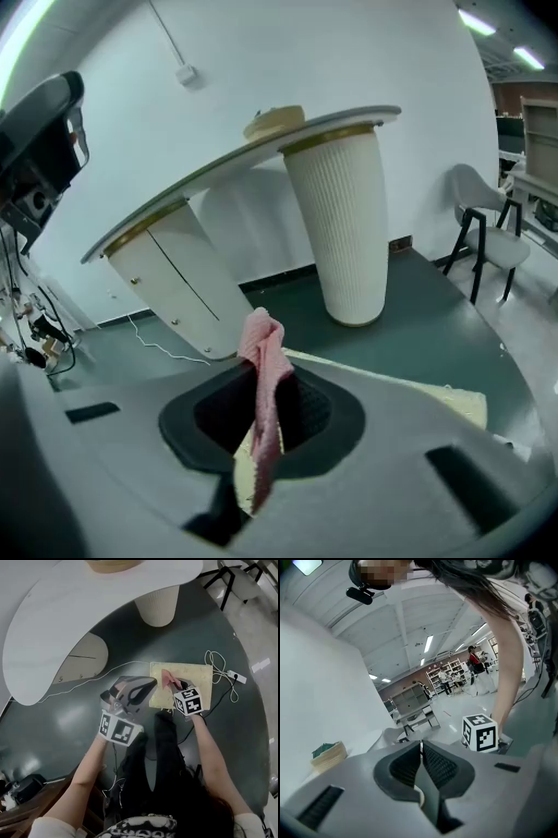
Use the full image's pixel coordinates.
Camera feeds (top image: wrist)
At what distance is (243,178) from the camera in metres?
0.75

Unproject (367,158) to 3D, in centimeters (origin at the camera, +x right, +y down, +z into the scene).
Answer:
(22.5, -29.3, 32.5)

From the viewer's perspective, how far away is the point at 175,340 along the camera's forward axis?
3.323ft

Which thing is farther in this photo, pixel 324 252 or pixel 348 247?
pixel 324 252

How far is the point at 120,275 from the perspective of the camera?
0.42 m

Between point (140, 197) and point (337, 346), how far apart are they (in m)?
1.35

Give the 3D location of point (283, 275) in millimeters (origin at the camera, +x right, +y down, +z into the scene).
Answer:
(34, -26, 1107)

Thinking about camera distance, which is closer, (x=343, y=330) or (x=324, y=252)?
(x=324, y=252)

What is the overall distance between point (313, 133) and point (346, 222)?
9.51 inches

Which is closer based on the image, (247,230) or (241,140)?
(241,140)

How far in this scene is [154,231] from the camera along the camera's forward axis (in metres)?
0.42

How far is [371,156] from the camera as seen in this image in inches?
12.77

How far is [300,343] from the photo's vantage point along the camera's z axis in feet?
2.46

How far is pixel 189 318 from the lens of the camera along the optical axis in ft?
1.93

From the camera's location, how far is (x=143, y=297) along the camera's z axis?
478 mm

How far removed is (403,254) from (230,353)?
3.916ft

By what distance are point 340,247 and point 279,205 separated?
496 mm
